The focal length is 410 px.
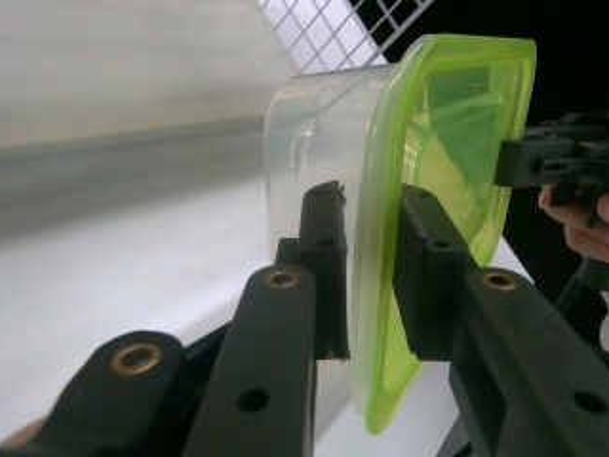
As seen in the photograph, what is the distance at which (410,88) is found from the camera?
96mm

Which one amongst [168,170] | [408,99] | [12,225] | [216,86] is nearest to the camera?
[408,99]

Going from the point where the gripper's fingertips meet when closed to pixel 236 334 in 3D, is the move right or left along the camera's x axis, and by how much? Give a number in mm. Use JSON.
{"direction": "left", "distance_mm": 30}

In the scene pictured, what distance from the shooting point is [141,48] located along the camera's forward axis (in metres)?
0.29

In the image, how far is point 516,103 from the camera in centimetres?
19.3

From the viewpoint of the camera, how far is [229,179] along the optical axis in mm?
306

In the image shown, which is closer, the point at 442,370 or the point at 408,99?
the point at 408,99

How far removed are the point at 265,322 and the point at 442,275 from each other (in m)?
0.04

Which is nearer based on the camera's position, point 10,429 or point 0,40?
point 10,429

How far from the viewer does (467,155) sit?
0.626 feet

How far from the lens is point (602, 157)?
0.633 feet

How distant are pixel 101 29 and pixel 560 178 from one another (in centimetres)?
29.3

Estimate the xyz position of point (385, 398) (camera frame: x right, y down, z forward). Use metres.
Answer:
(0.025, 0.052, 0.124)

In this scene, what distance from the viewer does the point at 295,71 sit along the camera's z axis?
15.67 inches

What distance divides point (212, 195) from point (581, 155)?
0.22 metres

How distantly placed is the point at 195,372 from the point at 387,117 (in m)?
0.07

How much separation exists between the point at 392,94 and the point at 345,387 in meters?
0.23

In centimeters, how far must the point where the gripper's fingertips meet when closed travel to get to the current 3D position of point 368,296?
1.4

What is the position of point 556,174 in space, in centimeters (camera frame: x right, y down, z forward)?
(12.7, -2.7, 19.7)

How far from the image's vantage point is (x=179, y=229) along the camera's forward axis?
262mm

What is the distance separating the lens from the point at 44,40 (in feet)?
0.82

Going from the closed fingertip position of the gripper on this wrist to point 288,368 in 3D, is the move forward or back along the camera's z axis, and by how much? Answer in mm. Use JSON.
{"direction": "back", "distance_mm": 55}

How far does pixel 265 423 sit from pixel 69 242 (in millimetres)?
208

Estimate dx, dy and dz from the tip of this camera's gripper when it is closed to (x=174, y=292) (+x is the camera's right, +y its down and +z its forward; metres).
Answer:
(-0.093, 0.030, 0.129)

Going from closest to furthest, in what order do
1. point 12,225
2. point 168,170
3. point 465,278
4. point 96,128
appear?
point 465,278 < point 12,225 < point 96,128 < point 168,170

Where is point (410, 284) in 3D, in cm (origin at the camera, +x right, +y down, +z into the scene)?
(2.3, 1.2, 8.8)

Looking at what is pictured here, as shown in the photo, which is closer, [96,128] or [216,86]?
[96,128]
